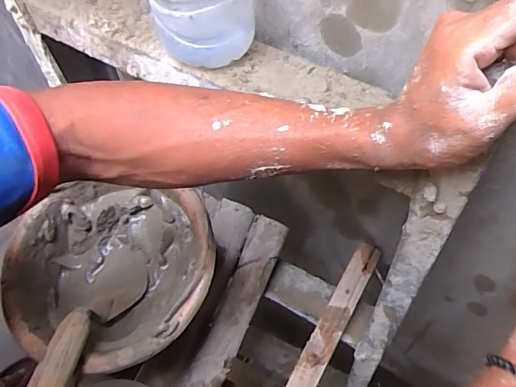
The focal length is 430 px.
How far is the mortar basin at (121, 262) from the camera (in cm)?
53.8
